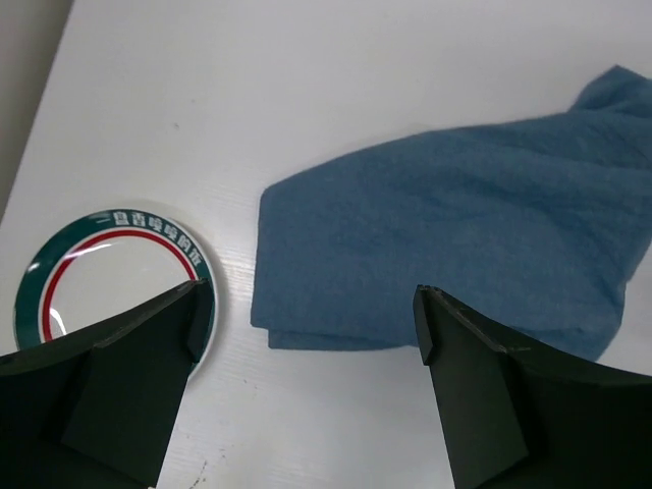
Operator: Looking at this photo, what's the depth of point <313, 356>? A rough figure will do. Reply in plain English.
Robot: Point <313, 356> lies at roughly 39 centimetres from the camera.
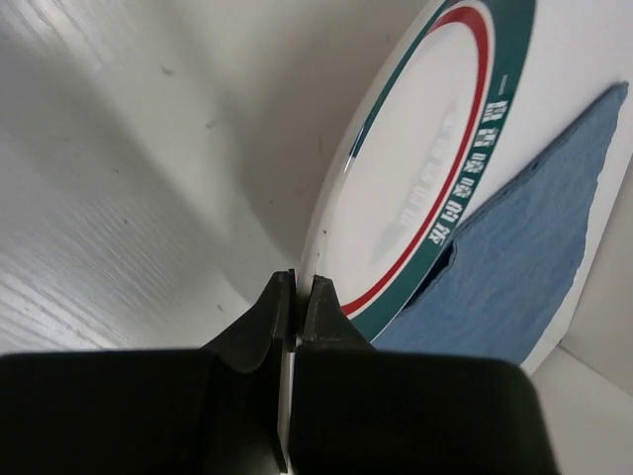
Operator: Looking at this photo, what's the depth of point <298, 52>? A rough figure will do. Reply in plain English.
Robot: Point <298, 52> lies at roughly 15 centimetres from the camera.
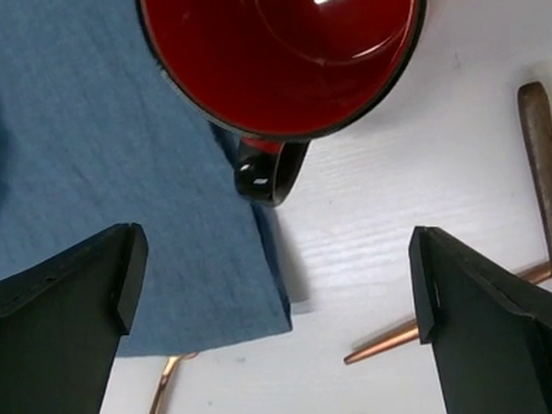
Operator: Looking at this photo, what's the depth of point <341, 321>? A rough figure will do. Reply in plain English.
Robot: Point <341, 321> lies at roughly 30 centimetres from the camera.
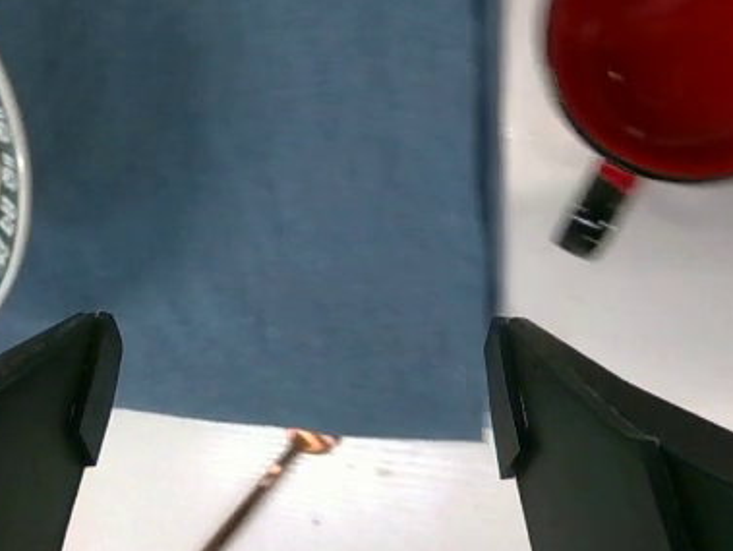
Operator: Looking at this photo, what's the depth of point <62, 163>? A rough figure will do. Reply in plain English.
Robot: Point <62, 163> lies at roughly 38 centimetres from the camera.
